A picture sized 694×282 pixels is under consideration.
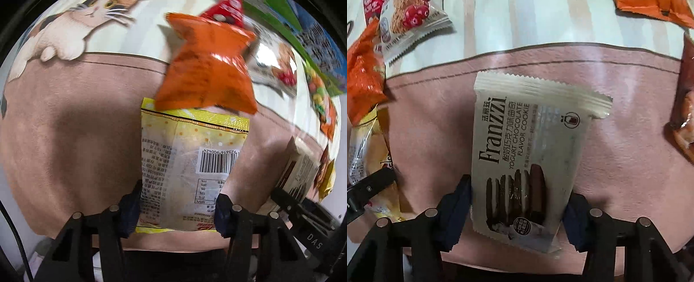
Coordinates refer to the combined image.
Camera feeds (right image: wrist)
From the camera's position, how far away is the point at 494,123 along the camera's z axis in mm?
83

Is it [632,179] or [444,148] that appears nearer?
[632,179]

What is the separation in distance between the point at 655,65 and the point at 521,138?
0.286 feet

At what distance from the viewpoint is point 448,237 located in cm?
6.4

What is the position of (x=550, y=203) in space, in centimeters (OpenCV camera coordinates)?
(1.5, 3.1, 8.5)

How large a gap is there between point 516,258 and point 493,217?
67mm

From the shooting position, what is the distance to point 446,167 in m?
0.118

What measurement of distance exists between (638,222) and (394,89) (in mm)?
182

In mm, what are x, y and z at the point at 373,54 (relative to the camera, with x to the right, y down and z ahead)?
(-125, -73, 97)

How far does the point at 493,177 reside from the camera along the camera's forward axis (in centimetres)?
9.0

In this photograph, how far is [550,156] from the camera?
0.080 meters

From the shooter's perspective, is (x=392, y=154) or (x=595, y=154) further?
(x=392, y=154)

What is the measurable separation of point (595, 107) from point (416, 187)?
0.146m

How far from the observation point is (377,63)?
101mm

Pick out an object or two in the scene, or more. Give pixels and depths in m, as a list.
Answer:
- Franzzi cookie packet [527,150]: 0.082 m

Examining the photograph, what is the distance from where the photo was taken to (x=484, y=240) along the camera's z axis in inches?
5.10

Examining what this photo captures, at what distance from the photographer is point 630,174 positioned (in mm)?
87

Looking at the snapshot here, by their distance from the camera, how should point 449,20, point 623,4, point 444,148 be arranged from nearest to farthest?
point 623,4 < point 449,20 < point 444,148
